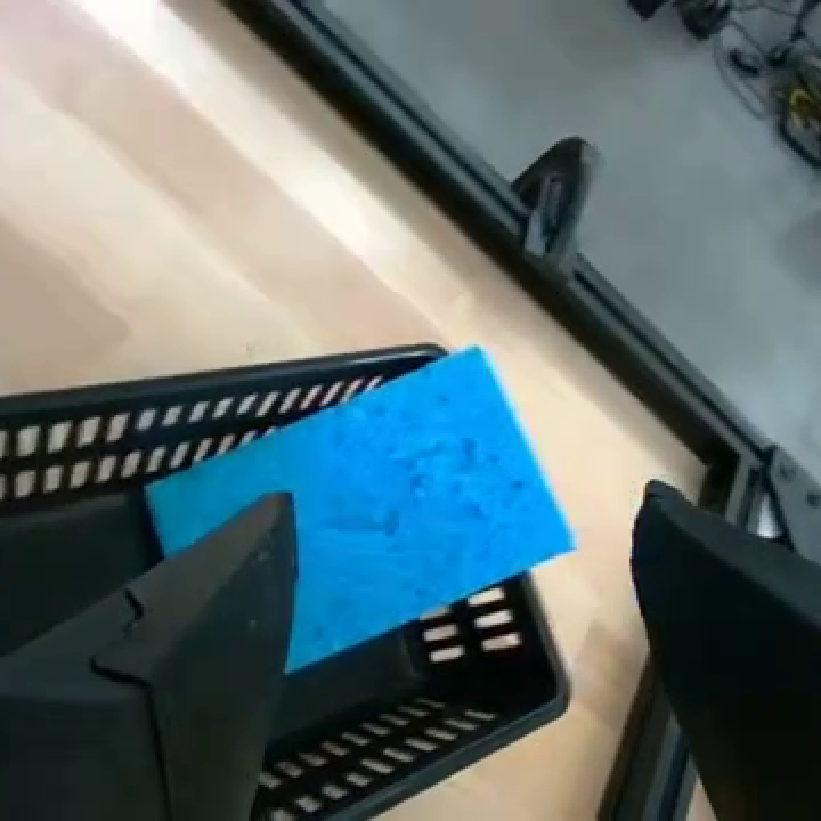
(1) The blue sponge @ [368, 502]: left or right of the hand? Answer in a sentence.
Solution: The side of the gripper that the blue sponge @ [368, 502] is on is the left.
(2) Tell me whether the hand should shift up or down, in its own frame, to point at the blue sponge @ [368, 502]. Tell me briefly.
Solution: You'd move down.
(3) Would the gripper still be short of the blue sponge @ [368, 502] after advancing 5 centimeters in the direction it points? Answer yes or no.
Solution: Yes.
